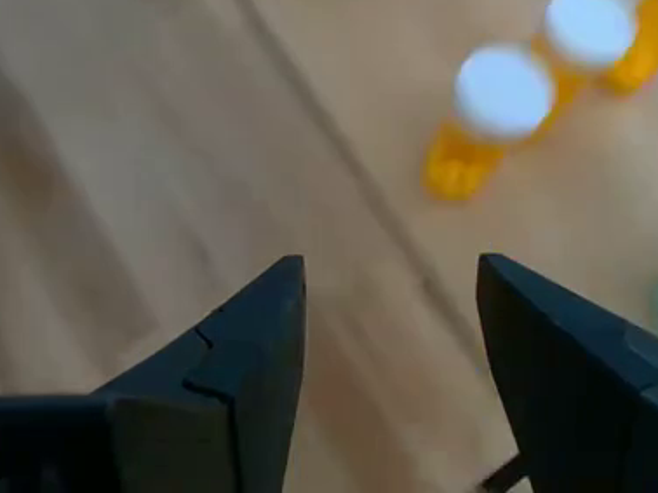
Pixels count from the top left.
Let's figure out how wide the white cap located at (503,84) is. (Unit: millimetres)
Around 27 millimetres across.
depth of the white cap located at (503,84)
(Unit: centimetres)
It's about 15.3 centimetres away.
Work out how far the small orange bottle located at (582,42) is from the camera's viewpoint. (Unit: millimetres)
I'd say 158 millimetres.
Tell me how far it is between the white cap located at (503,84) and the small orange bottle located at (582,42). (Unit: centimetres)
My estimate is 2.7 centimetres.
